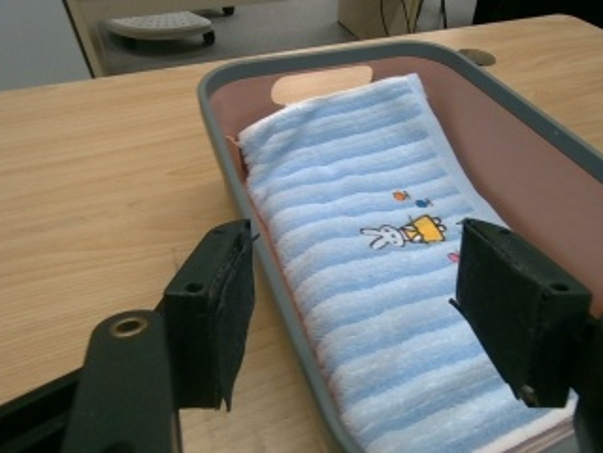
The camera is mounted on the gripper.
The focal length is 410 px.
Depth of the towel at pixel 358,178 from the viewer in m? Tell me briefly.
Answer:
The depth is 0.292 meters.
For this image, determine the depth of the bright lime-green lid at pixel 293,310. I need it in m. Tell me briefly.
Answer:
I can't tell, because I don't see any bright lime-green lid.
